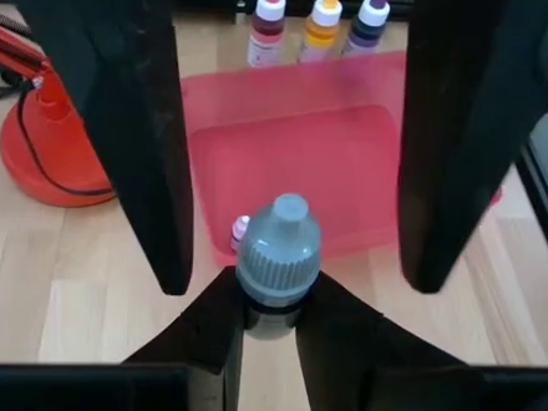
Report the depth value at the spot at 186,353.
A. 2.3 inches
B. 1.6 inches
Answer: A. 2.3 inches
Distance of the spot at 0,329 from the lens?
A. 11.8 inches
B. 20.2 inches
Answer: A. 11.8 inches
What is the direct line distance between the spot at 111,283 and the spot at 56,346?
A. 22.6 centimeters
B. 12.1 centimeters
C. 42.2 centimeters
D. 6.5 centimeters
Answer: D. 6.5 centimeters
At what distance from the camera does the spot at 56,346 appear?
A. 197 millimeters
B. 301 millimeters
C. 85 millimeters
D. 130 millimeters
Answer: B. 301 millimeters
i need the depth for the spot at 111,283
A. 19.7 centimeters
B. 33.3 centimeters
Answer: B. 33.3 centimeters
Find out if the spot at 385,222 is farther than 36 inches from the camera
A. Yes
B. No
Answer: B. No
